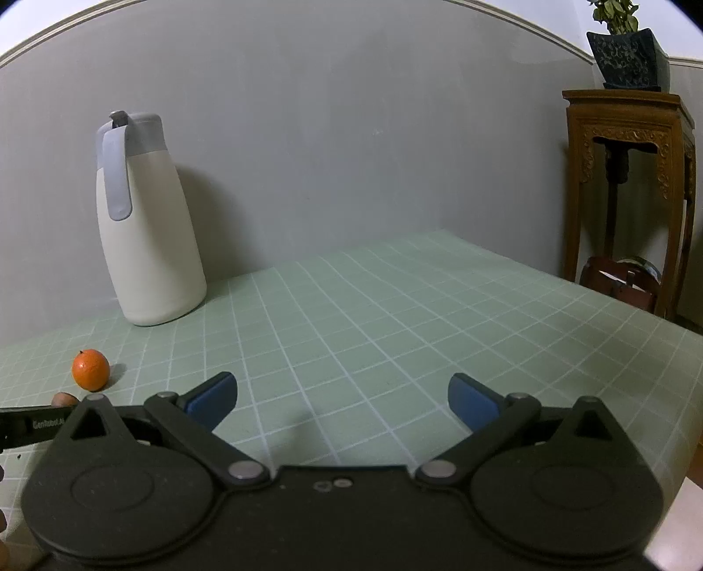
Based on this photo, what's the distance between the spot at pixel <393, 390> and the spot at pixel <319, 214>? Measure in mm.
373 mm.

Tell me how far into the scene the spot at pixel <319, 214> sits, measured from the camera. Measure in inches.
20.6 in.

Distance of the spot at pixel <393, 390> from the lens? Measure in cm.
21.8 cm.

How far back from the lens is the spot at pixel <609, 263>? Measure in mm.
645 mm.

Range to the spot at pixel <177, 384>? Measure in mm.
249 mm.

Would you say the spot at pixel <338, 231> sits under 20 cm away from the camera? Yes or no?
No.

